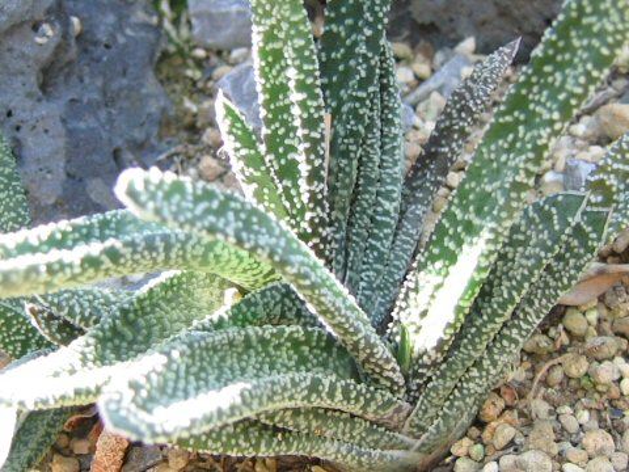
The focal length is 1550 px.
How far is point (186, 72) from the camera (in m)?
0.710
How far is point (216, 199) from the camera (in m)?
0.417
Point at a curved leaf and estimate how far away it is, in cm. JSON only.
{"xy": [267, 248], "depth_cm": 42.8}
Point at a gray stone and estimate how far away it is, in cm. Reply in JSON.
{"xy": [243, 92], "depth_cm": 67.7}
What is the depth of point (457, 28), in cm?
69.8
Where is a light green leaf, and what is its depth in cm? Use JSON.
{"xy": [237, 382], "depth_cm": 45.1}
